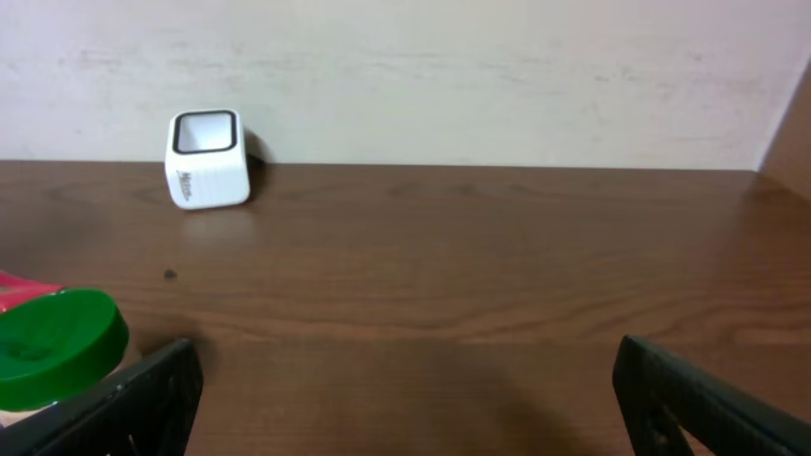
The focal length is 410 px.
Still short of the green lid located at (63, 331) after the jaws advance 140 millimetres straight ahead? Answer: Nope
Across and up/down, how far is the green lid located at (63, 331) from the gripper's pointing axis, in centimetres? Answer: You'd move 17.5 centimetres left and 6.5 centimetres down.
